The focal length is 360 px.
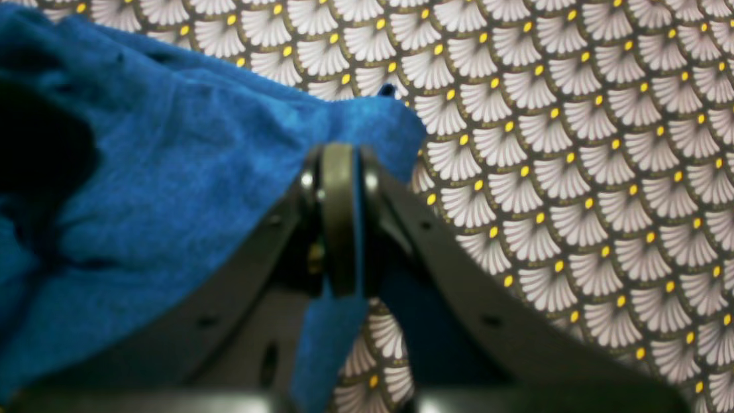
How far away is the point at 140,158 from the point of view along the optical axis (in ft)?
0.57

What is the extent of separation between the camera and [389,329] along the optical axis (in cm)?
18.6

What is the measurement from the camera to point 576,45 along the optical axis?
0.707 feet

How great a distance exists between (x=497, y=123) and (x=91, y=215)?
213 millimetres

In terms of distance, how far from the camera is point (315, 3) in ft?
0.68

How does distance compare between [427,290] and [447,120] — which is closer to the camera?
[427,290]

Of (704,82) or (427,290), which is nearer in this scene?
(427,290)

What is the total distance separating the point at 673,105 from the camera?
215 millimetres

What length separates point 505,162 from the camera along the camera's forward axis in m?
0.20

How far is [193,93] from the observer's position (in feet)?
0.59

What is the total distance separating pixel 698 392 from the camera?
0.20 metres

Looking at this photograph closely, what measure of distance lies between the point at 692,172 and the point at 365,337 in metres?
0.21

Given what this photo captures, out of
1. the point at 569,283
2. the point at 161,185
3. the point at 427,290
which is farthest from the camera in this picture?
the point at 569,283

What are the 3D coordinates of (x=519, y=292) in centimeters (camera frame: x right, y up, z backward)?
(8.0, -4.5, -19.5)

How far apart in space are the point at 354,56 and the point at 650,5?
0.602 feet

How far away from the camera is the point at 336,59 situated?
0.670 ft

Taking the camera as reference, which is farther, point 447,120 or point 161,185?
point 447,120

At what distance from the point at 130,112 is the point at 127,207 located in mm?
48

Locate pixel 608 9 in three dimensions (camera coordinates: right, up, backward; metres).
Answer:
(0.145, 0.119, -0.219)

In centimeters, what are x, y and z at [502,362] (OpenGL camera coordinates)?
(1.9, -2.2, -5.1)

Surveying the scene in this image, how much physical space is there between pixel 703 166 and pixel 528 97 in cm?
10.6

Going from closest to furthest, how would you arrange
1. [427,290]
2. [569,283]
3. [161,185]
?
[427,290]
[161,185]
[569,283]

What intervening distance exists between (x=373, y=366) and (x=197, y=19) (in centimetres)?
21.5
